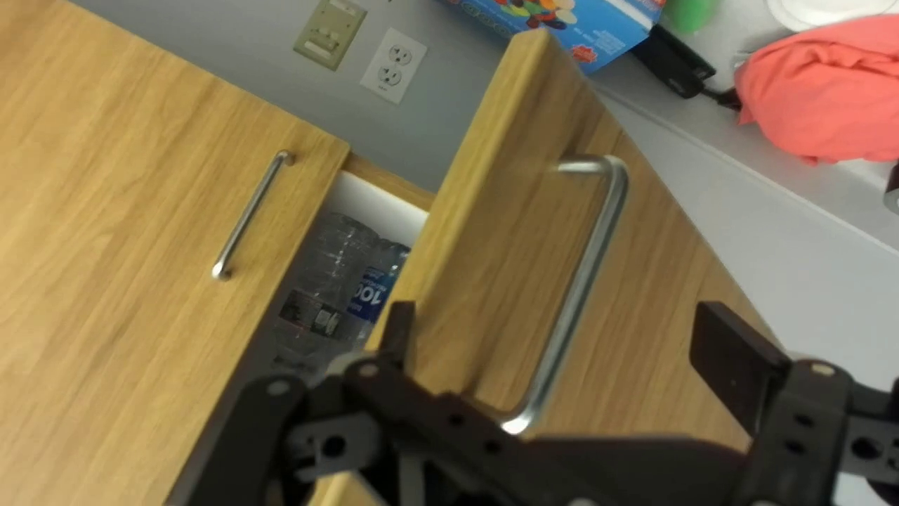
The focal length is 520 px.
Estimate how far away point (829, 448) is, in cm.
8.4
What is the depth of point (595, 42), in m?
0.649
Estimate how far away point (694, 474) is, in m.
0.087
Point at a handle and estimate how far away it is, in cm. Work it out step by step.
Position in the image: (285, 157)
Edges: (217, 279), (287, 152)
Size in the image = √((287 − 217)² + (279 − 152)²) = 145 px
Physical size ≈ 10.7 cm
Distance from the camera = focal length × physical size ÷ size in the image = 520 × 10.7 ÷ 145 = 38.4 cm
